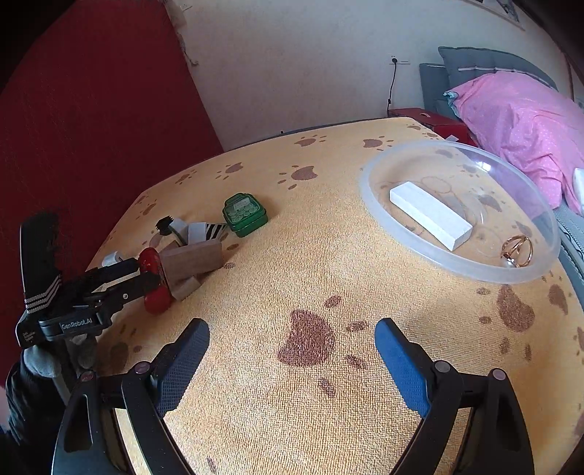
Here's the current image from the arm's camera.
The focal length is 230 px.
Is the surface at (155, 390) nearer than 24 mm to the camera or not? Answer: no
I'm trying to figure out if the surface at (201, 126) or the surface at (229, 231) is closer to the camera. Which? Reply in plain English. Answer: It looks like the surface at (229, 231) is nearer.
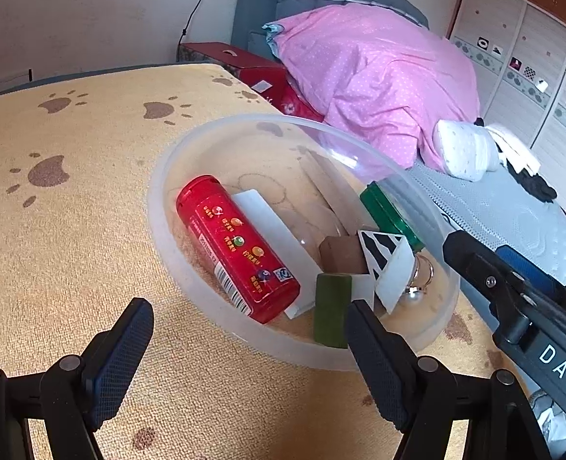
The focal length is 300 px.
Is the surface at (354, 80) nearer than 2000 mm to the camera or not? Answer: yes
I'm trying to figure out if the surface at (19, 97) or the surface at (1, 305) is closer to the camera. Which? Reply in plain English. Answer: It looks like the surface at (1, 305) is nearer.
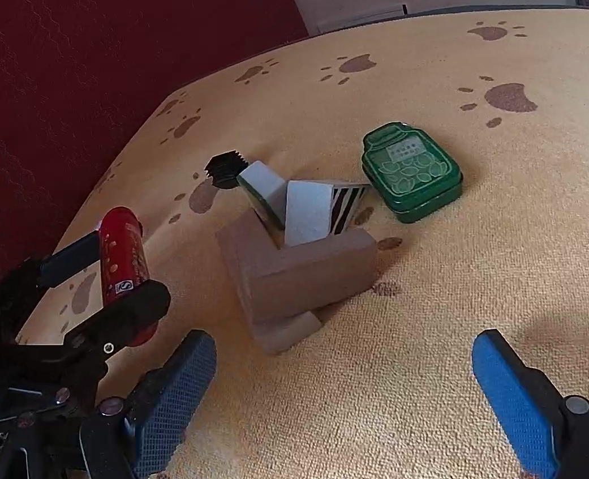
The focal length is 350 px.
Is the surface at (175, 400) nearer than 40 mm to the camera or not? Answer: no
I'm trying to figure out if the surface at (125, 329) or the surface at (108, 290) is closer to the camera. Which? Reply in plain English. Answer: It looks like the surface at (125, 329) is nearer.
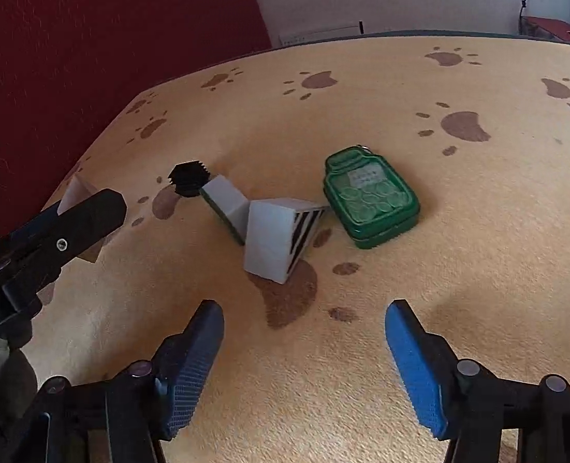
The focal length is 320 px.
Is the surface at (46, 310) nearer than 500 mm to the camera or not? Answer: yes
I'm trying to figure out if the surface at (186, 198) or the surface at (261, 294) is closer to the camera. Which? Reply in plain English. Answer: It looks like the surface at (261, 294) is nearer.
